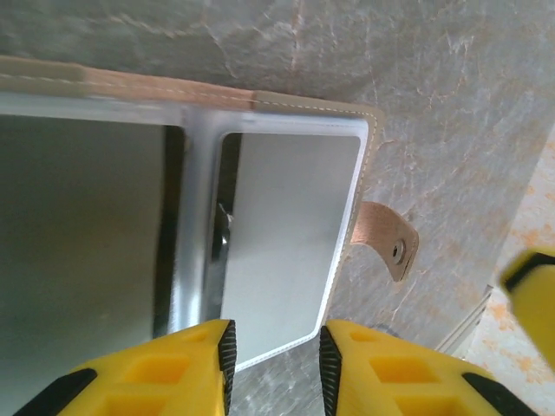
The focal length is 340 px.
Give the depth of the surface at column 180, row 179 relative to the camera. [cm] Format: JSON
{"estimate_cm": 8.4}
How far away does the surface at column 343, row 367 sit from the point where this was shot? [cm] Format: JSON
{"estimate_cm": 6.6}
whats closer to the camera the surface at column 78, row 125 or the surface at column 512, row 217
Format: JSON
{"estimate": "surface at column 78, row 125"}
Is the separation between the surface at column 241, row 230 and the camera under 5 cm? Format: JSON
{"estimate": false}
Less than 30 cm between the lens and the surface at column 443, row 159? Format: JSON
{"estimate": true}
